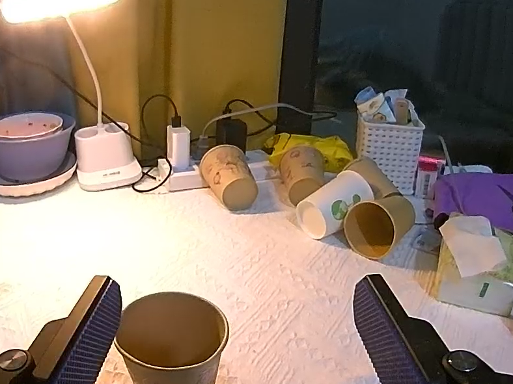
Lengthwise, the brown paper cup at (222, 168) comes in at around 102 millimetres.
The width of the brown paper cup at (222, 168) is 59 millimetres.
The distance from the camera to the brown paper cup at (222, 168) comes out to 559 millimetres.
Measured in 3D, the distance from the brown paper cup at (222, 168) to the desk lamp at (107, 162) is 200 millimetres.
